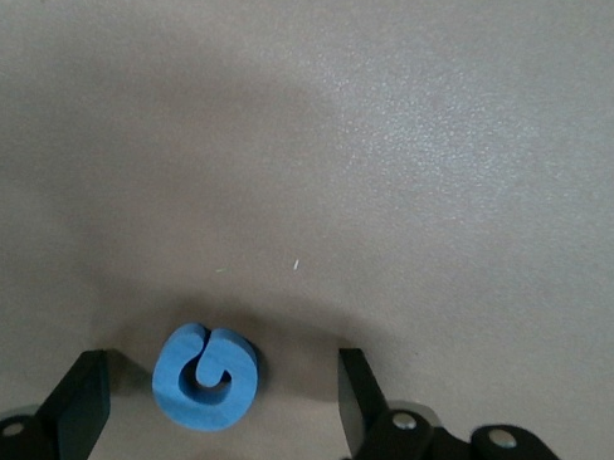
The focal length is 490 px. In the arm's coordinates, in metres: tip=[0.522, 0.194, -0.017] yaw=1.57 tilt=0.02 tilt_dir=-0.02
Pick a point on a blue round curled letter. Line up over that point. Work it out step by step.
Blue round curled letter: at (204, 377)
Spot straight below the gripper: (222, 366)
Gap right in the image ≈ -0.004 m
Gap up in the image ≈ 0.006 m (measured in the arm's xy plane; from this camera angle, the point appears below the landing spot)
Image right, in the arm's axes = (cos(yaw), sin(yaw)) = (cos(1.57), sin(1.57)) = (0.001, 1.000)
Image up, in the arm's axes = (-sin(yaw), cos(yaw)) = (-1.000, 0.001)
Move = gap right * image right + gap up * image up = -0.004 * (0.001, 1.000) + 0.006 * (-1.000, 0.001) = (-0.006, -0.004) m
Goal = tip + move = (0.522, 0.194) + (-0.006, -0.004) = (0.516, 0.190) m
Distance to move = sqrt((-0.006)^2 + (-0.004)^2) = 0.007 m
Already lined up (within 0.02 m)? 0.007 < 0.02, so yes
